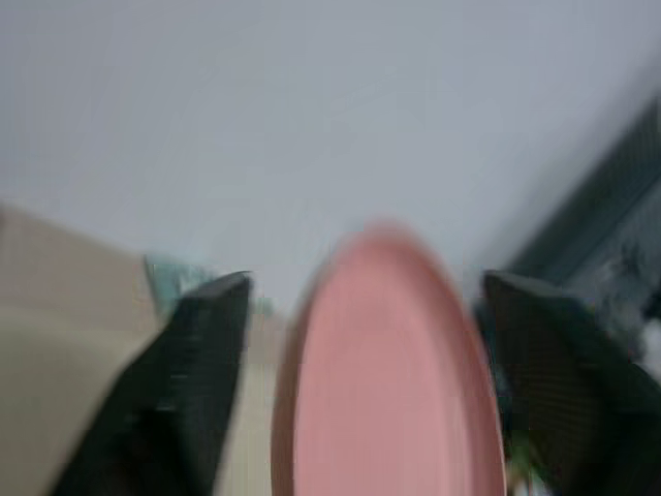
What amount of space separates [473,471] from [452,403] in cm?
4.1

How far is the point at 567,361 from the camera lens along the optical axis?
68 mm

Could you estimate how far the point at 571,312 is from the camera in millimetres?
74

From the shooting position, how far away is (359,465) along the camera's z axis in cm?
16.7

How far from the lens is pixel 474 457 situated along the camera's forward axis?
0.245m

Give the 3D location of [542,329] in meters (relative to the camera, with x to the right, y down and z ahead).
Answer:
(0.040, 0.015, 0.076)

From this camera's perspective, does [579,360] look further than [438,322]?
No

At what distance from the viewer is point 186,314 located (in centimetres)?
7.3

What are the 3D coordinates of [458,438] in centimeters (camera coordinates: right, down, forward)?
(7.5, 11.1, 24.1)

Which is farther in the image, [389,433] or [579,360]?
[389,433]

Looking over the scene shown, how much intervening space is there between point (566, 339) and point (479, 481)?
0.214m

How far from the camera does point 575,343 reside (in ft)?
0.222

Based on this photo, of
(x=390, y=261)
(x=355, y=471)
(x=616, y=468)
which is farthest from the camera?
(x=390, y=261)

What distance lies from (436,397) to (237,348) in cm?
17.8

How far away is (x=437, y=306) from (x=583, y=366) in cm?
18.9

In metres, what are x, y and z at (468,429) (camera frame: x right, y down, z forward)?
(0.084, 0.109, 0.249)

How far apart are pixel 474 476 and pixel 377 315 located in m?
0.121

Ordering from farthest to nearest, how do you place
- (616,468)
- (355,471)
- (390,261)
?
1. (390,261)
2. (355,471)
3. (616,468)

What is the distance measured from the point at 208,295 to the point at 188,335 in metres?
0.015

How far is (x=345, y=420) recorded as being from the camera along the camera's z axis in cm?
17.0

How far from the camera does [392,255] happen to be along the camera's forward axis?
0.735 ft

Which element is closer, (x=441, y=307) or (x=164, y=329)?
(x=164, y=329)

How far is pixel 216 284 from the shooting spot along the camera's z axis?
9.0 centimetres
